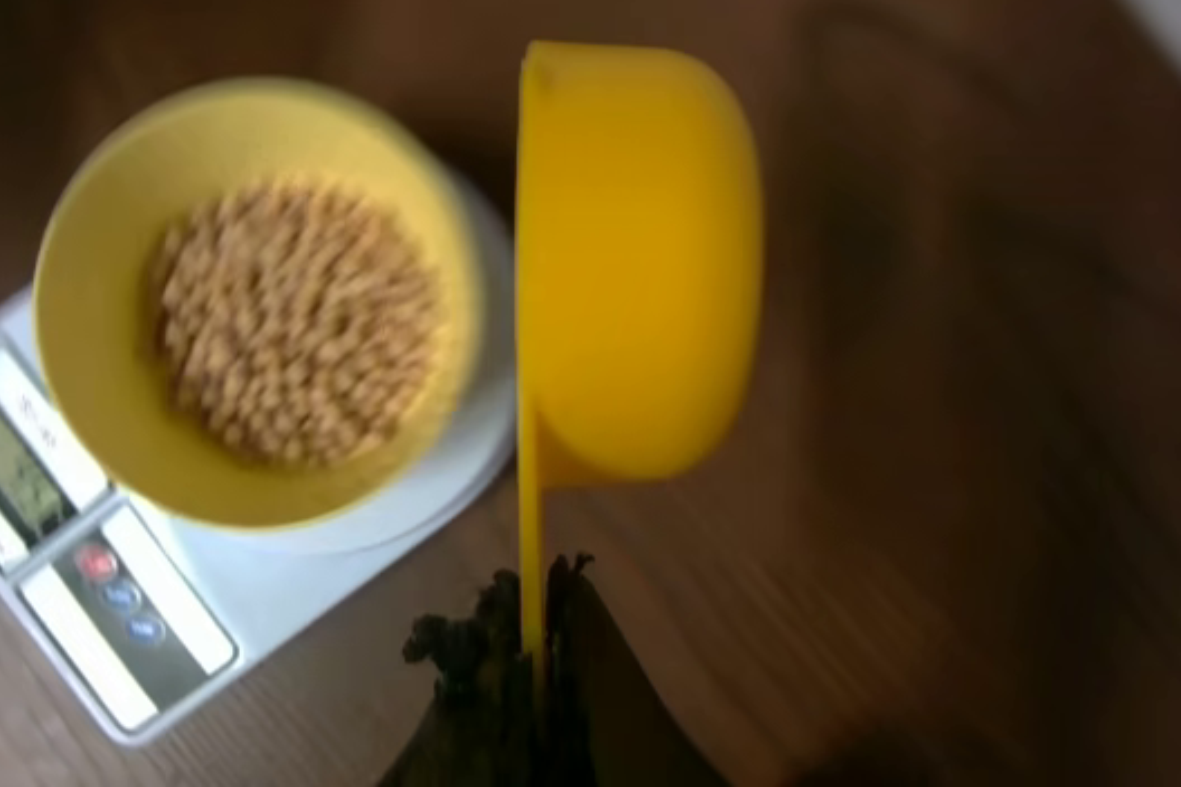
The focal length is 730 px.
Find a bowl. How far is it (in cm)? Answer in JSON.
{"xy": [238, 130], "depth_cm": 20.6}
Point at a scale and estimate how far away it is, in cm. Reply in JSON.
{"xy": [153, 598], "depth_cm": 25.5}
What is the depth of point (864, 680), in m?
0.28
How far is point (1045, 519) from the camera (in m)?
0.29
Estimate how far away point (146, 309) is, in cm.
22.5
